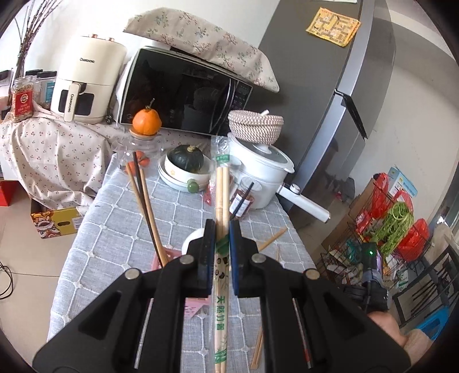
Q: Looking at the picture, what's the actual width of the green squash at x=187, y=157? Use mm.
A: 103mm
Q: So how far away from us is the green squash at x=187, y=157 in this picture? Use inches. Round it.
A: 19in
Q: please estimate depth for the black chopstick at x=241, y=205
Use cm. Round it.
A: 45cm
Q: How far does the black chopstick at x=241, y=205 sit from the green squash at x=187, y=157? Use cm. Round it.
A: 20cm
